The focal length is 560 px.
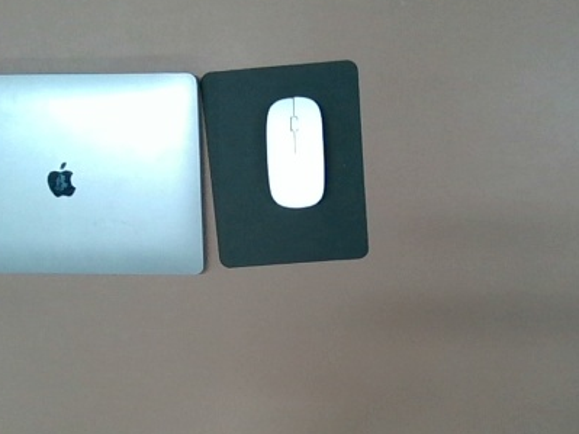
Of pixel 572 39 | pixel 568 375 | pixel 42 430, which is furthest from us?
pixel 42 430

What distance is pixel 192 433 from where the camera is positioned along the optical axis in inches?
25.47

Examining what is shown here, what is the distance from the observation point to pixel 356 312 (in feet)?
2.037

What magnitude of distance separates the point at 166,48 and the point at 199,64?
38 millimetres

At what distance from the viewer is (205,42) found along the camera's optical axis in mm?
597

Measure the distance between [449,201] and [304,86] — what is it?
7.70 inches

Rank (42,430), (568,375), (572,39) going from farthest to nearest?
(42,430) → (568,375) → (572,39)

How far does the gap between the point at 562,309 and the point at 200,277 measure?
1.325 ft

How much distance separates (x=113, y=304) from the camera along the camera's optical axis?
2.078 feet

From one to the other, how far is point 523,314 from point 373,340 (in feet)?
0.555

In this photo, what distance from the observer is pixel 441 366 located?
623 mm

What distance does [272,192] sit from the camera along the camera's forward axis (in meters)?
0.602

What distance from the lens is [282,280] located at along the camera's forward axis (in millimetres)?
621

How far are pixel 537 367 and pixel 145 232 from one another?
0.464m

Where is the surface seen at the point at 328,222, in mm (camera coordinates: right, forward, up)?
(43, 610, -7)

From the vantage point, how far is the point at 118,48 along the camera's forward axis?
1.976 feet

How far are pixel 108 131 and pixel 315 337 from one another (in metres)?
0.315

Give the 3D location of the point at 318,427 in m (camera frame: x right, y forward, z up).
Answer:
(0.034, 0.638, -0.246)

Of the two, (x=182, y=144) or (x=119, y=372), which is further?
(x=119, y=372)

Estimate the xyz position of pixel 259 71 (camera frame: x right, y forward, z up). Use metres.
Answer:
(-0.031, 0.597, 0.149)

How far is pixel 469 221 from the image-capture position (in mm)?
603

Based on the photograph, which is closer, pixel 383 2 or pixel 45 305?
pixel 383 2

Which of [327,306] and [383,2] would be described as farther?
[327,306]
